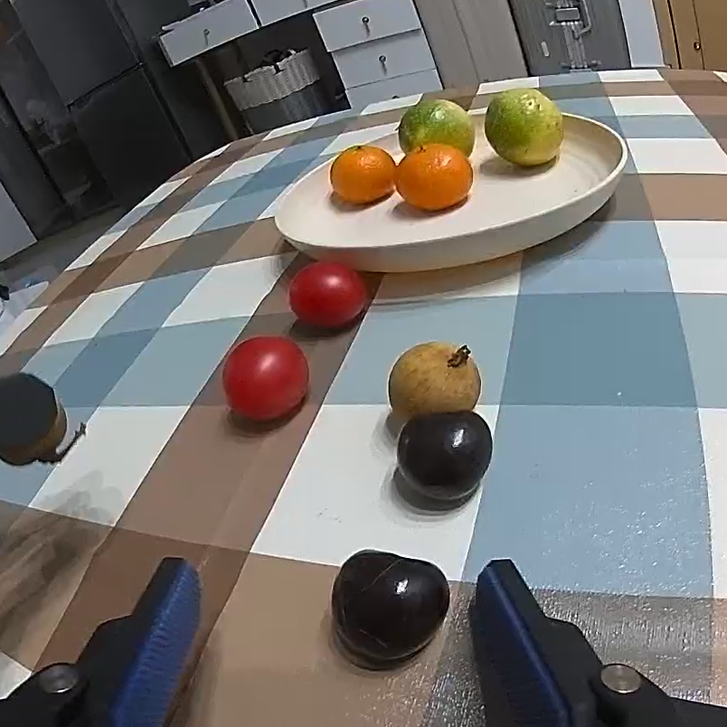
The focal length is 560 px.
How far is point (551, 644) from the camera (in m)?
0.09
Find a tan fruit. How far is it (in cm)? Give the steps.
Pixel: (437, 376)
Edges: (388, 384), (478, 373)
Size in pixels = √((478 - 388)² + (384 - 373)²) = 91 px
True size ≈ 3.0 cm
Distance from the camera = focal length · true size / size in pixels = 560 · 3.0 / 91 = 18.5 cm
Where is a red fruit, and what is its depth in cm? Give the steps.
Pixel: (266, 372)
Edges: (222, 378), (308, 378)
Size in pixels = 308 - 222 = 86 px
True size ≈ 3.3 cm
Distance from the camera = focal length · true size / size in pixels = 560 · 3.3 / 86 = 21.5 cm
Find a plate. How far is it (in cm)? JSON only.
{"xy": [502, 197], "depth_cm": 29.2}
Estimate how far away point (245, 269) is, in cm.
34.3
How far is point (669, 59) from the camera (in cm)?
172.0
